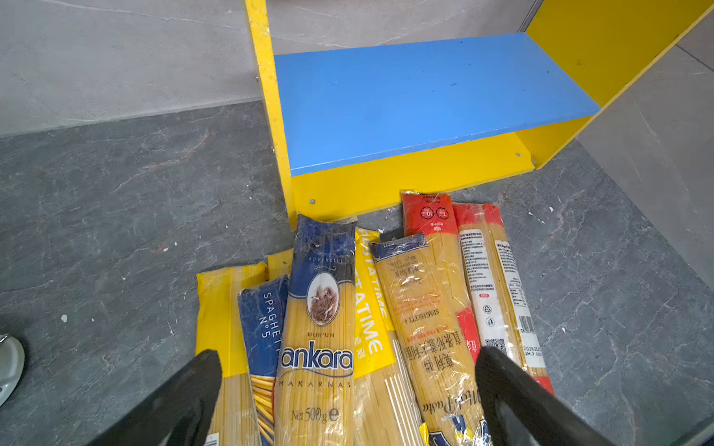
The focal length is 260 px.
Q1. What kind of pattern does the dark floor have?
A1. Grey marble-like veining

Q2. What is the range offset of the surface at <610, 88> behind the Ankara bag at <319, 302>?
A2. About 10.4 centimetres

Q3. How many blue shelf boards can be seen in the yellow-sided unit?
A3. There is one blue shelf board.

Q4. Tell me the distance from the camera to the surface at <554, 362>.
A4. About 38.4 centimetres

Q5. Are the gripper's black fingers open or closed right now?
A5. The gripper is open.

